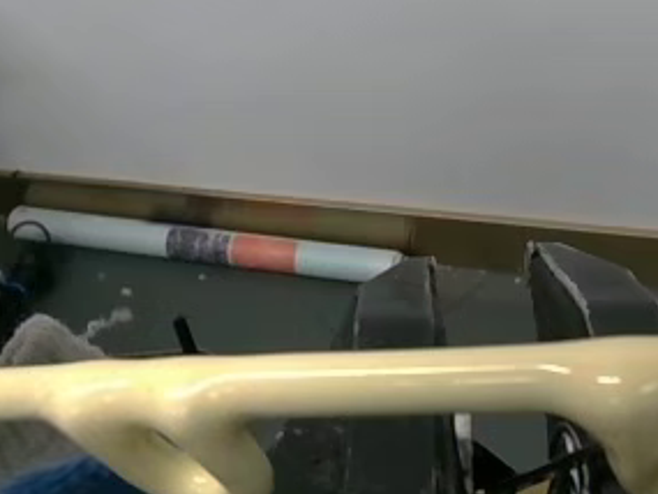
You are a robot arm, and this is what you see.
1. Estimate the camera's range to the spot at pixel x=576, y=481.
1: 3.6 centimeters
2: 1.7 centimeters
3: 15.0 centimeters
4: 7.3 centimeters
4: 7.3 centimeters
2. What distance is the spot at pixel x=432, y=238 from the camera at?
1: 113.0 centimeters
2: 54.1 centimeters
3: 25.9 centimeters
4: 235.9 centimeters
1: 113.0 centimeters
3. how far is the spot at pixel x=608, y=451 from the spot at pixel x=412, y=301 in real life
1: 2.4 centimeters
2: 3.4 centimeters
1: 2.4 centimeters
